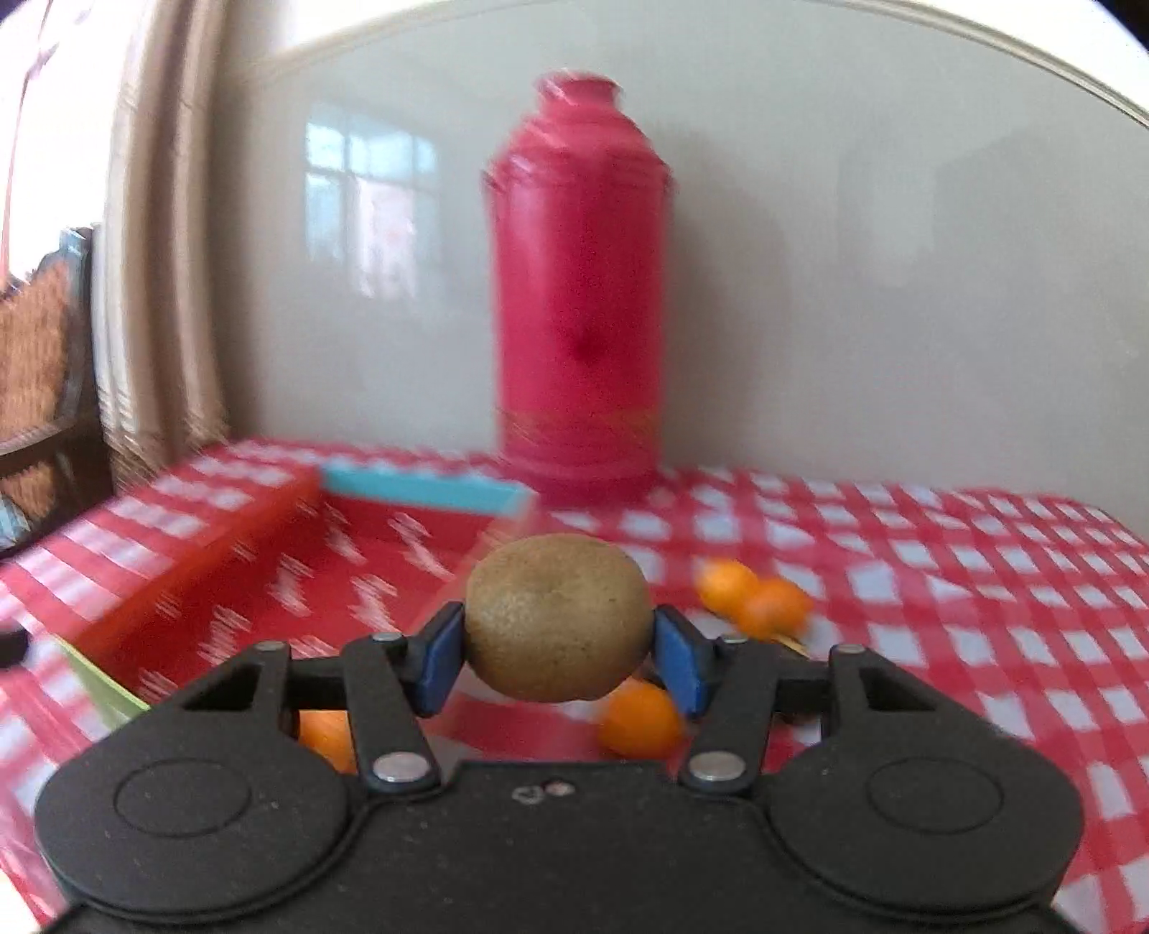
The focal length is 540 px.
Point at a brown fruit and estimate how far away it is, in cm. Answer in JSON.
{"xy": [560, 611], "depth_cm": 11.2}
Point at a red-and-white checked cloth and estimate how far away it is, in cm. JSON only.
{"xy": [1011, 601], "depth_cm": 27.1}
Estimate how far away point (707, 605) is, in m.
0.29
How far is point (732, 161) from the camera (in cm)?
43.2
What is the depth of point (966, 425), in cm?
44.9
